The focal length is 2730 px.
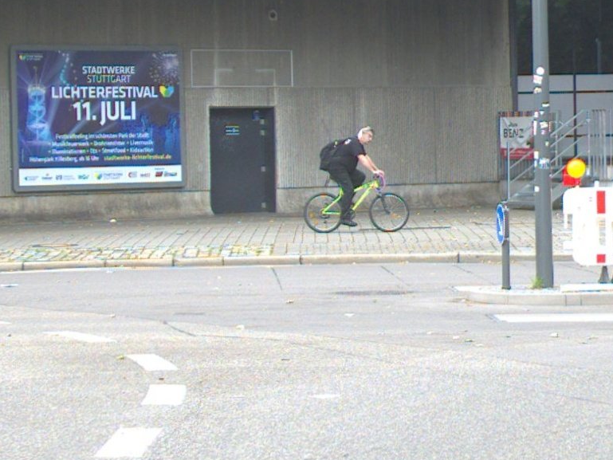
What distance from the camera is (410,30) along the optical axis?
56404mm

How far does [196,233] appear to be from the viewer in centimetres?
4689

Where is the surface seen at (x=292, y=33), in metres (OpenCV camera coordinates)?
(-0.27, -3.91, 54.73)

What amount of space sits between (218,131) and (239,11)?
2399mm

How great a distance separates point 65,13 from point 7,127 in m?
2.52

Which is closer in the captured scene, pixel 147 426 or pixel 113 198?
pixel 147 426

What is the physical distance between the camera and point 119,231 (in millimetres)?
47414

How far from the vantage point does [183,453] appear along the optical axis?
46.8 ft

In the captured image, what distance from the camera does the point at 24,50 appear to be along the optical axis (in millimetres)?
51493

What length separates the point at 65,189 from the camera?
51862mm

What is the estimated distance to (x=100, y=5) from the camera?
52.3 m

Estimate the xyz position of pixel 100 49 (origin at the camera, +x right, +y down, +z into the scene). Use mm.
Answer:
(-3923, -3412, 52206)

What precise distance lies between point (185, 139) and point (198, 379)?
34.4 metres

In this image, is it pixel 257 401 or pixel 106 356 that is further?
pixel 106 356

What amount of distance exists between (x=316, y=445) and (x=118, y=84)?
38047mm

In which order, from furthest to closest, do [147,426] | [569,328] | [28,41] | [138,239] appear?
1. [28,41]
2. [138,239]
3. [569,328]
4. [147,426]

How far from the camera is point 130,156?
5257 centimetres

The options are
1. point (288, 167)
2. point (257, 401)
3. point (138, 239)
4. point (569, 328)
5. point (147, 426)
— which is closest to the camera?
point (147, 426)

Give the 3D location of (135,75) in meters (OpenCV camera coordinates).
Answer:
(-3.29, -2.94, 52.62)

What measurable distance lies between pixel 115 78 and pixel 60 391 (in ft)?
113

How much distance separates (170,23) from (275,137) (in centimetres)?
340

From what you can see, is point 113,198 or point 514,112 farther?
point 514,112

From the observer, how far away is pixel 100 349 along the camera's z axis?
73.5 feet
